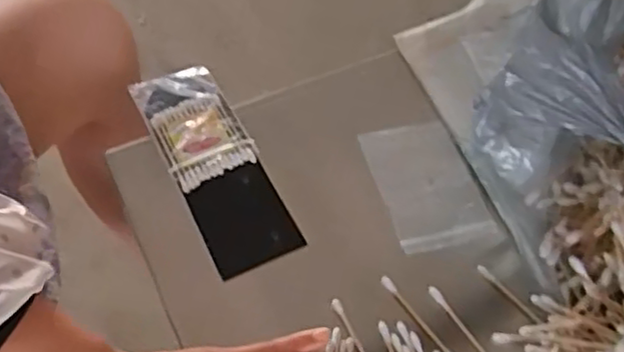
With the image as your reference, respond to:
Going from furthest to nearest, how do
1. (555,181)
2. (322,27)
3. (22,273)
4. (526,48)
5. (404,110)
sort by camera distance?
1. (322,27)
2. (404,110)
3. (555,181)
4. (526,48)
5. (22,273)

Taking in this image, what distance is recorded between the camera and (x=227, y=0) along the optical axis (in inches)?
61.70

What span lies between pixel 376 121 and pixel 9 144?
264 millimetres

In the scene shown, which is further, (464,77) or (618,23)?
(464,77)

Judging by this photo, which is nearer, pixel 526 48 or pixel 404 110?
pixel 526 48

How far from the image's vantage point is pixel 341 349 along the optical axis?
395 millimetres

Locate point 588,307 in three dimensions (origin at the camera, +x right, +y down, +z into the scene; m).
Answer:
(0.162, 0.077, 0.398)

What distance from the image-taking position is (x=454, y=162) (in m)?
0.485

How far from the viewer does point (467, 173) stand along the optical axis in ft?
1.572

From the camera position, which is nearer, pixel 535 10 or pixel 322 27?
pixel 535 10

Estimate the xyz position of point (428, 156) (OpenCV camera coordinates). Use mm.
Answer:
(85, -14, 485)

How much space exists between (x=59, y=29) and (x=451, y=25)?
0.328 metres

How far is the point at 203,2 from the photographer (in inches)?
61.41

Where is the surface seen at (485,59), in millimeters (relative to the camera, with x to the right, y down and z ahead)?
(139, -94, 535)

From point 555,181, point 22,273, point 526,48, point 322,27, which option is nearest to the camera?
point 22,273

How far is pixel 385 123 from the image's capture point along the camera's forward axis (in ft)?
1.649

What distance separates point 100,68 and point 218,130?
5.72 inches

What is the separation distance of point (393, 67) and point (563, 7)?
0.570 ft

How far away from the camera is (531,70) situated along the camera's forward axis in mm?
388

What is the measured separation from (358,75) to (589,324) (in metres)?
0.252

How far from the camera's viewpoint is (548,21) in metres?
0.389

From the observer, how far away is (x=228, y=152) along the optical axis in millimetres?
474

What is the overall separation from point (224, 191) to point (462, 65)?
0.219m
